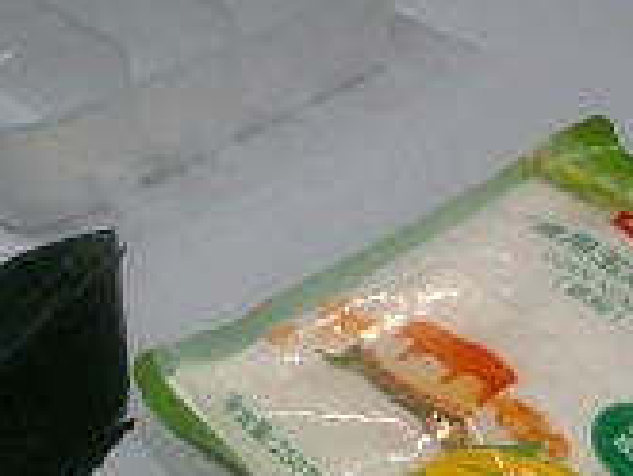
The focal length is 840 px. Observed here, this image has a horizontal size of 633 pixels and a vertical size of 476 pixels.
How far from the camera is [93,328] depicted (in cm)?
8.5

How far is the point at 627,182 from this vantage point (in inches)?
12.71

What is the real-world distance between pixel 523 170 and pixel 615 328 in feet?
0.311

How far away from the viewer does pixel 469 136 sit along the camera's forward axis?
0.382 m

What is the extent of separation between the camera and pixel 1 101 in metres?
0.390

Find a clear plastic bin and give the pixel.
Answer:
[93, 1]

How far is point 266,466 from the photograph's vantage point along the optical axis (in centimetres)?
22.4

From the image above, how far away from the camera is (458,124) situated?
1.277 feet

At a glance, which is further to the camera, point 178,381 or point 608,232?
point 608,232

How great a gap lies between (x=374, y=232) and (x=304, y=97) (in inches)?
3.74

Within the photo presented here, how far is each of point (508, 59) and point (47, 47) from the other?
0.768ft

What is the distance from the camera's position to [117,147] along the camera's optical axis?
0.318m

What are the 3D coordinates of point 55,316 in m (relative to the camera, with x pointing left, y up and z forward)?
(0.024, -0.007, 0.078)

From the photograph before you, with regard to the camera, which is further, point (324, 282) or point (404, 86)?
point (404, 86)

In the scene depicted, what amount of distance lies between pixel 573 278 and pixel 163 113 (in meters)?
0.166

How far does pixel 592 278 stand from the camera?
0.855 ft

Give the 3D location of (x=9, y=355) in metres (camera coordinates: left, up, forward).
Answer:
(0.026, -0.010, 0.072)

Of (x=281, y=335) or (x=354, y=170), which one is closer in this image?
(x=281, y=335)
